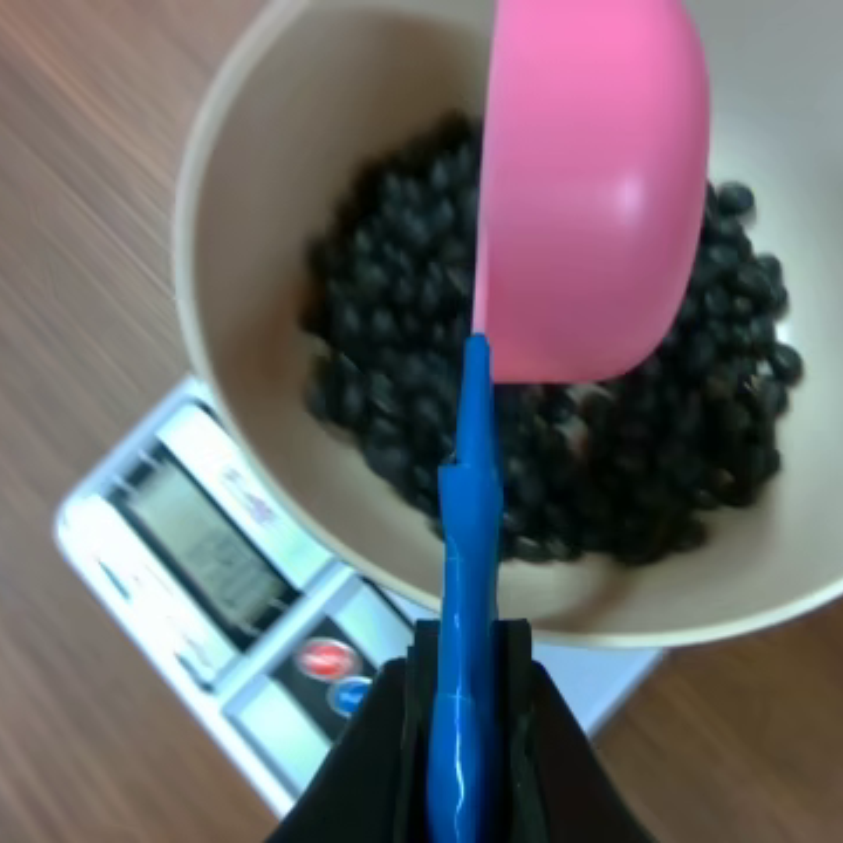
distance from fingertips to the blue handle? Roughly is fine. ~24 mm
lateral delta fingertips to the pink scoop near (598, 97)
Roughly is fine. right: 18 mm
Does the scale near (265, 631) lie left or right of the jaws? left
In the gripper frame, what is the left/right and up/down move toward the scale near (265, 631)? left: 57 mm, down: 71 mm
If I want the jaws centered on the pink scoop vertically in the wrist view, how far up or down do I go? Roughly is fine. up: 68 mm
